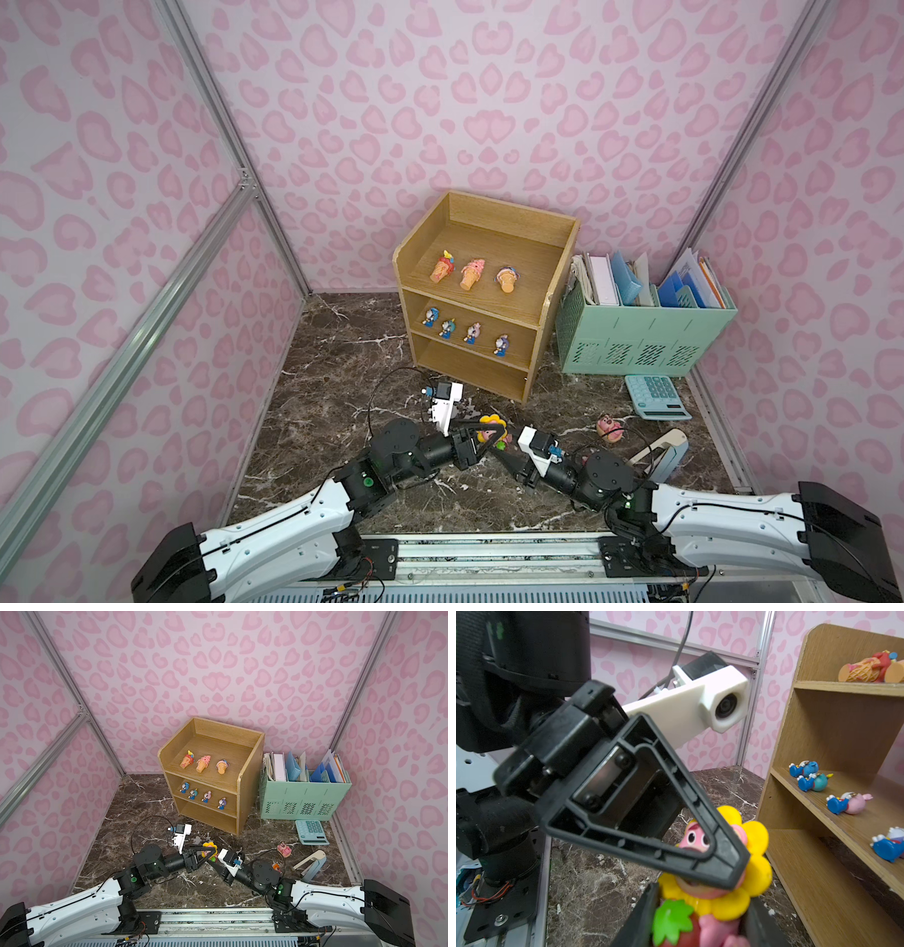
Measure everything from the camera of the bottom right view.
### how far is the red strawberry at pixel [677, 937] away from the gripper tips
About 1.2 in from the red strawberry at pixel [677, 937].

